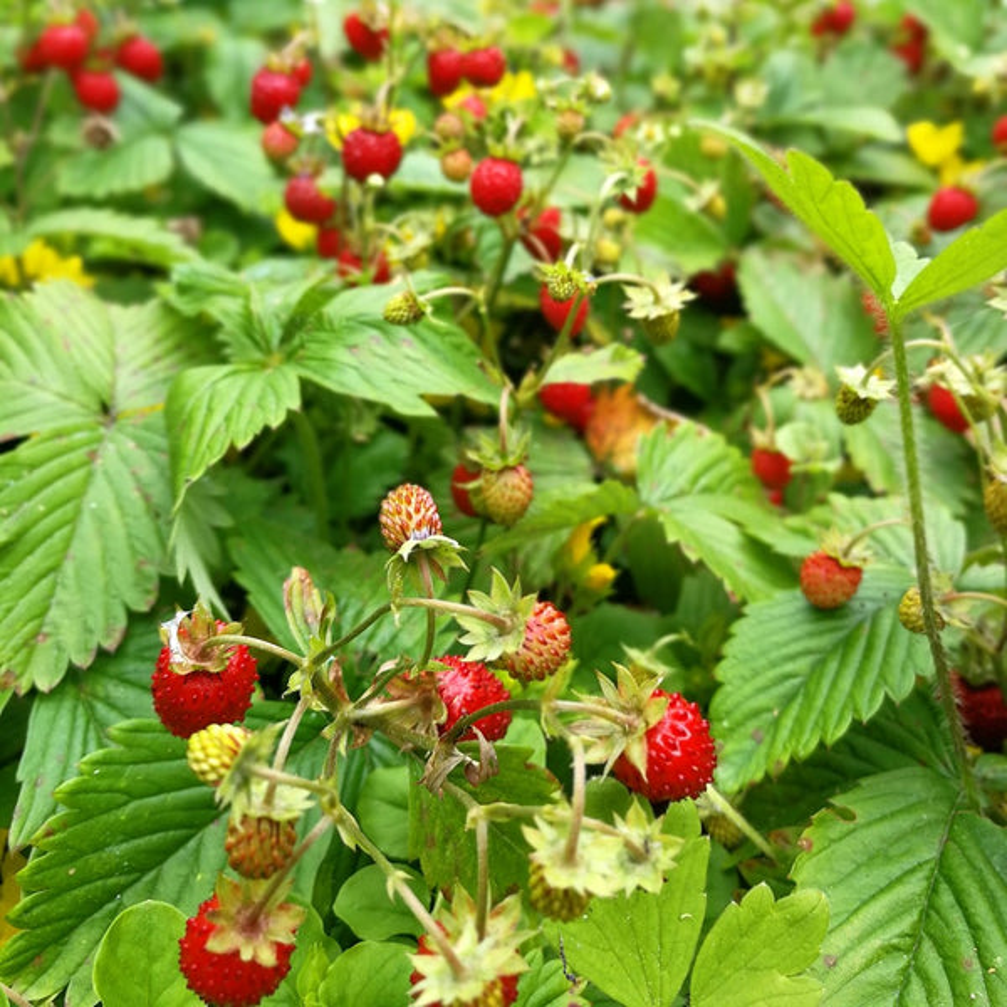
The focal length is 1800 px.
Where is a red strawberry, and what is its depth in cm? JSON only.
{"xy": [672, 754], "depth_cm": 22.3}
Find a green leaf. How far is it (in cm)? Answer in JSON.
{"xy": [809, 675], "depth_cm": 26.7}
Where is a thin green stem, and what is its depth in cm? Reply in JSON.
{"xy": [923, 561], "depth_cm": 24.5}
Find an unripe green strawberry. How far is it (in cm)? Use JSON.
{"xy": [259, 845], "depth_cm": 20.2}
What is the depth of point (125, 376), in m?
0.30
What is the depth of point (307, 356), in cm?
28.0
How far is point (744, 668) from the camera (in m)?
0.27
